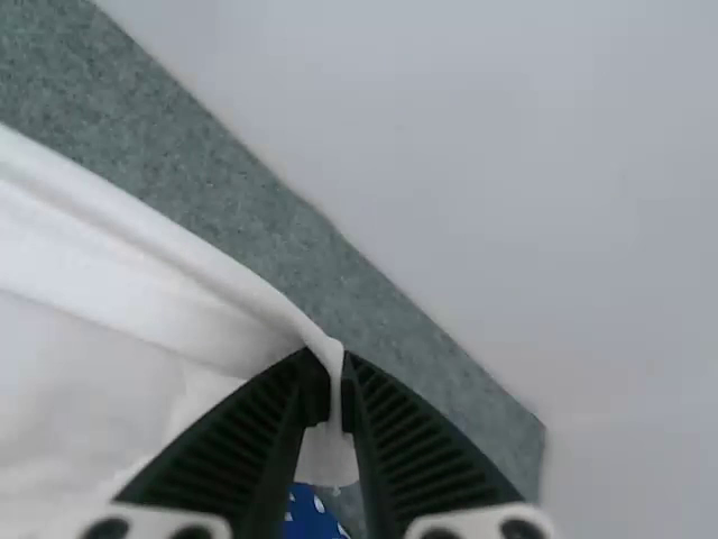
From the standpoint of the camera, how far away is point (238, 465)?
0.089 metres

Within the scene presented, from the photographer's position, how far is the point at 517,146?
14.98 inches

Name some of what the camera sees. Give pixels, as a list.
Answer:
- shirt [122,271]

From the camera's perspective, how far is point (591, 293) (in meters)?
0.451

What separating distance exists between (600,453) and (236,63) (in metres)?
0.545

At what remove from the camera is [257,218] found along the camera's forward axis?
449 mm

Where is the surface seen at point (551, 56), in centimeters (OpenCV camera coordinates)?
(11.8, -13.9, 33.0)

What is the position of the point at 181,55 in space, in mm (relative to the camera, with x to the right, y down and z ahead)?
(-161, -183, 435)

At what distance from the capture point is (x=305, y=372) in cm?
12.0

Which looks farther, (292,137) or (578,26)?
(292,137)

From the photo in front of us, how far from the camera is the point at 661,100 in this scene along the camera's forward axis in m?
0.324

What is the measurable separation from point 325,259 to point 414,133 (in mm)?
152

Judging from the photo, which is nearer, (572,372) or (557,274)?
(557,274)

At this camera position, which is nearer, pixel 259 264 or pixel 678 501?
pixel 259 264

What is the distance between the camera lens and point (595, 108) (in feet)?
1.125

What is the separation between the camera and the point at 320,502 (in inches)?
15.71

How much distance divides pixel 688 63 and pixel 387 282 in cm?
31.9

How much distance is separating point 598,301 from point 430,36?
27.1cm
